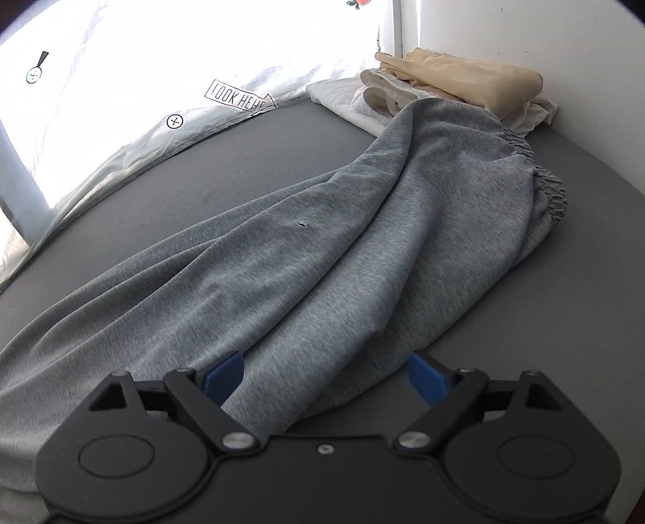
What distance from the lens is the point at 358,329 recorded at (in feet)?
0.545

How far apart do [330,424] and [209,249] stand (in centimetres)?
15.8

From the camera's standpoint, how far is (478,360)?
18.1 cm

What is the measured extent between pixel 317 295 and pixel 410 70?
0.360 metres

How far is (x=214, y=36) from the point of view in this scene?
1.141 feet

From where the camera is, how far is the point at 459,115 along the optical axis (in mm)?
270

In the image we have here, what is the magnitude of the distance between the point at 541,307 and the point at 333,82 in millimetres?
484

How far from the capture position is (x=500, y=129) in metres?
0.261

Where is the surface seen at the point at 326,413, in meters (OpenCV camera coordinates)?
(-0.002, 0.081, 0.172)

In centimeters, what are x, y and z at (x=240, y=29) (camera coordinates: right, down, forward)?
(-15.1, -42.7, 36.3)

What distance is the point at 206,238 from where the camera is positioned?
268 mm

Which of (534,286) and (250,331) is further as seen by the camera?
(534,286)

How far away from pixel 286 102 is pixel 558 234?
1.608 feet

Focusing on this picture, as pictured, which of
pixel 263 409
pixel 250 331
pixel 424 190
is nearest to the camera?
pixel 263 409

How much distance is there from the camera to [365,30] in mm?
456

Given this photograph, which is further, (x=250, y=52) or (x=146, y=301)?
(x=250, y=52)

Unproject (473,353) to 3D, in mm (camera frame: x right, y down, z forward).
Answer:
(98, 50, 184)

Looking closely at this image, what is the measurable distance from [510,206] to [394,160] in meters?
0.114

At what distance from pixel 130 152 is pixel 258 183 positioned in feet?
0.917

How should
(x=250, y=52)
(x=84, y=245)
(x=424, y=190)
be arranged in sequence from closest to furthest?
(x=424, y=190) → (x=84, y=245) → (x=250, y=52)

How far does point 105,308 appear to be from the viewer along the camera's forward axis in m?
0.213

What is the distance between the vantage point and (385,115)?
1.157ft

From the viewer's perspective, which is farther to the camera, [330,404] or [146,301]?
[146,301]
